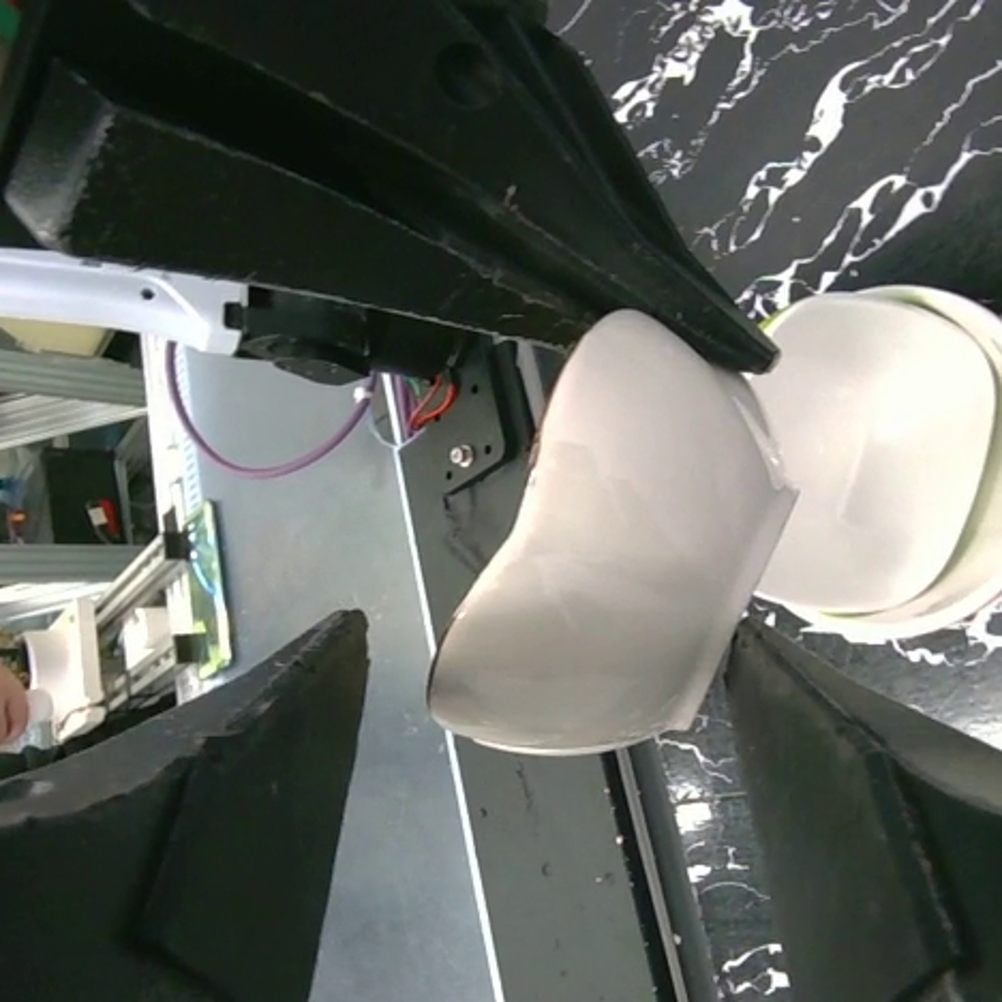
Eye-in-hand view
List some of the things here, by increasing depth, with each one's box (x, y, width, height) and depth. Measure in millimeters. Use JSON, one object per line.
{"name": "white bowl", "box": [428, 310, 366, 446], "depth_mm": 130}
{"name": "white bowl", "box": [749, 293, 247, 321], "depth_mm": 275}

